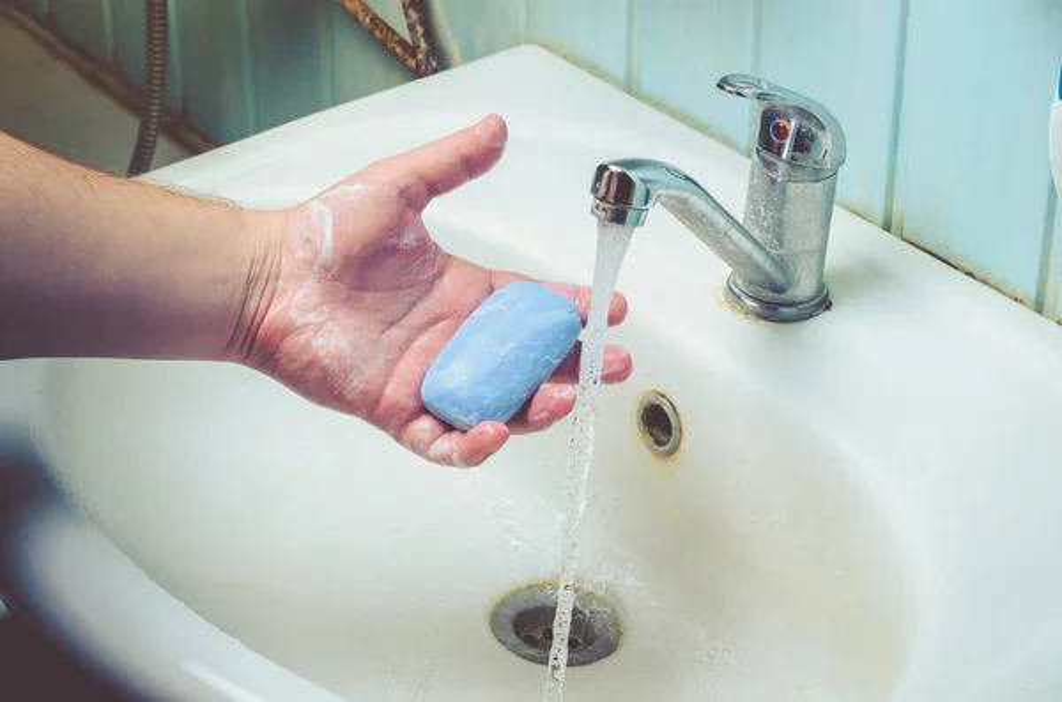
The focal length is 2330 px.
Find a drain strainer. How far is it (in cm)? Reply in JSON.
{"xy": [538, 619], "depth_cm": 125.0}
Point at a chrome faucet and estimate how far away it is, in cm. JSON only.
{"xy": [769, 204], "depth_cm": 118.3}
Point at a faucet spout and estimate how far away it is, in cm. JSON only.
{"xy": [689, 209], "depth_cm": 112.7}
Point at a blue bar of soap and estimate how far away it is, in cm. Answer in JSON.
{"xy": [501, 356], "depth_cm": 115.4}
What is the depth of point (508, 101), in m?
1.42
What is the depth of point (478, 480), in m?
1.31
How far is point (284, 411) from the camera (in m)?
1.31
